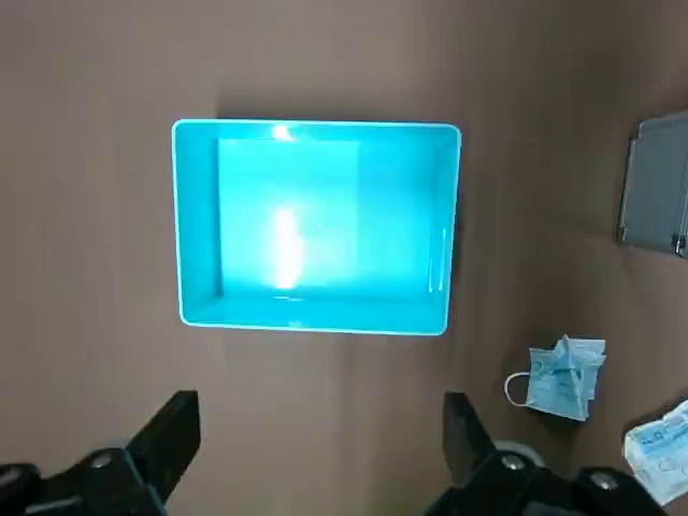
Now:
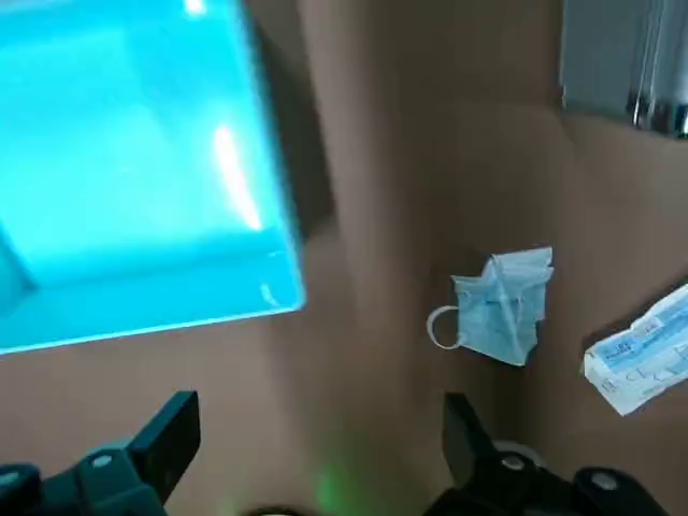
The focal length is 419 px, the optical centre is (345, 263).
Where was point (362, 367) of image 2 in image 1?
hidden
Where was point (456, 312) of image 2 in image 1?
[528, 378]
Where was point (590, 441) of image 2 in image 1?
out of view
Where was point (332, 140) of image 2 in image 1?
[468, 234]
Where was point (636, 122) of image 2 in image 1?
[678, 252]
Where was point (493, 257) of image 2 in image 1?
[564, 336]
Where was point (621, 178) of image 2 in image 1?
[658, 298]
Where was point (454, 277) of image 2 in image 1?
[531, 350]
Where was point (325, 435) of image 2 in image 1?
[397, 475]
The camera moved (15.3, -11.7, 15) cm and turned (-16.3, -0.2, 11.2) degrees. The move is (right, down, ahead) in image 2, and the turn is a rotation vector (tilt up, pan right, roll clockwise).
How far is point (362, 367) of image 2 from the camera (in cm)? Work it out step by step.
Match in image 1: hidden, so can't triangulate
Depth ≈ 50.1 cm
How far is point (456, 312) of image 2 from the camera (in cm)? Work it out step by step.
Match in image 1: (528, 378)
Lens distortion: small
Without the rotation = (528, 378) rotated by (16.3, 0.2, -11.2) degrees = (532, 220)
Parallax in y = 220 - 312 = -92 px
Pixels from centre = 220 - 263 = -43 px
Depth = (focal length · move down - pixels from centre · move ahead) / parallax = (419 · (-11.7) - (-43) · 15) / (-92) = (-4902.3 - (-645)) / (-92) = -4257.3 / (-92) = 46.3 cm
